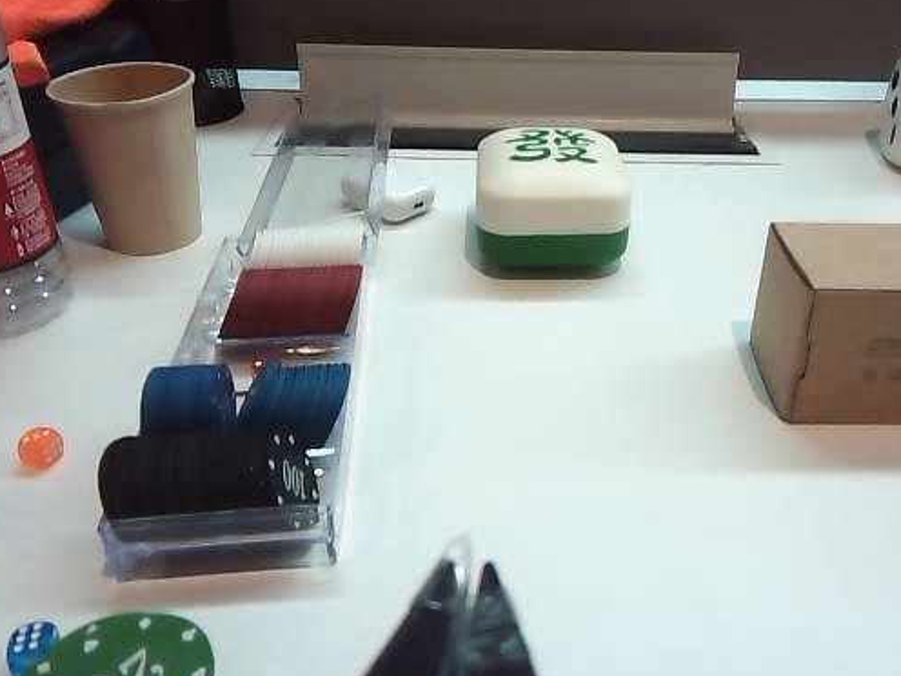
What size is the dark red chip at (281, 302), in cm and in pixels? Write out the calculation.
Actual size ~ 5.6 cm
Opposite edges: (230, 305), (355, 299)
Size in the image = sqrt((355 - 230)**2 + (305 - 299)**2) = 125 px
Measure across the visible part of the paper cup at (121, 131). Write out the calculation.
Actual size ~ 10.9 cm
Opposite edges: (118, 64), (128, 253)
Size in the image = sqrt((128 - 118)**2 + (253 - 64)**2) = 189 px
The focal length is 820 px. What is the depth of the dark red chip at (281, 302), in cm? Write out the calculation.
Depth = focal length * actual size / size in the image = 820 * 5.6 / 125 = 36.7 cm
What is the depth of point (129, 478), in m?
0.270
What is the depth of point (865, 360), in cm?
34.6
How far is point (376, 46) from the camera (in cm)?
68.8
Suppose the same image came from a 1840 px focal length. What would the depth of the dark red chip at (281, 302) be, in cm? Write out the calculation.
Depth = focal length * actual size / size in the image = 1840 * 5.6 / 125 = 82.4 cm
